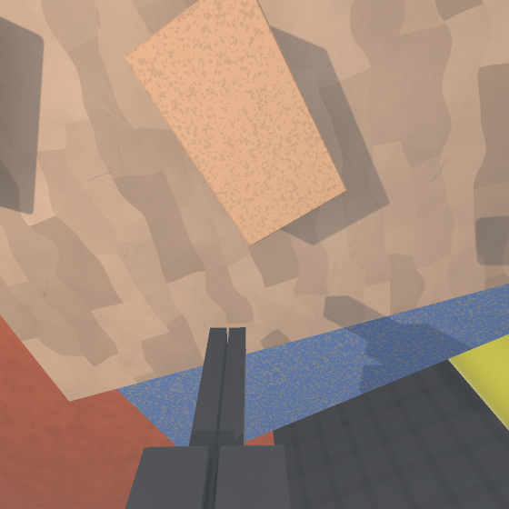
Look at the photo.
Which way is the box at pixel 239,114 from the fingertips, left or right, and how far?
Right by 0.6 centimeters

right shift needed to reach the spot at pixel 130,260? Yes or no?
No

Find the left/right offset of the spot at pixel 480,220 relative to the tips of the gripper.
Right by 17.6 centimeters

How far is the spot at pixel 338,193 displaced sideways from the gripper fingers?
Right by 5.2 centimeters

